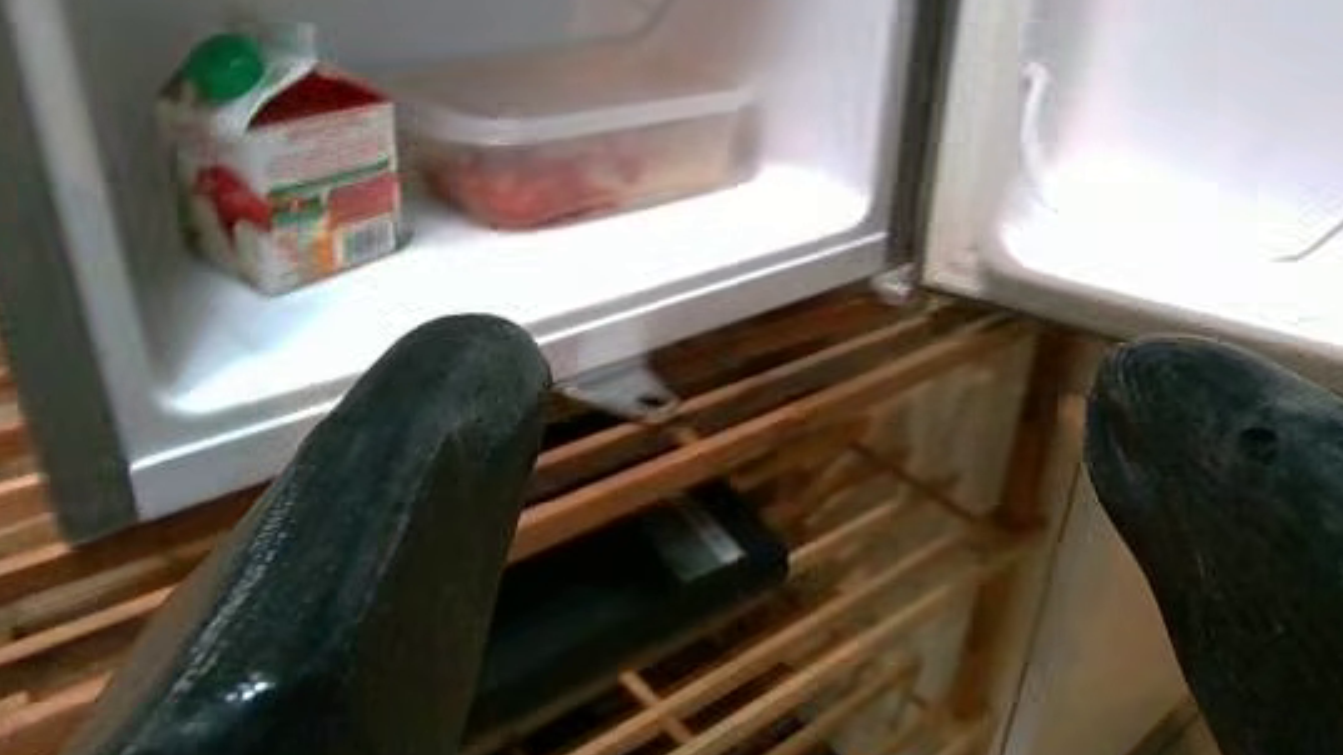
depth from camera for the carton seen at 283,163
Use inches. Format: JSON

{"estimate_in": 16.3}

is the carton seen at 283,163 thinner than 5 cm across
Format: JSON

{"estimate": false}

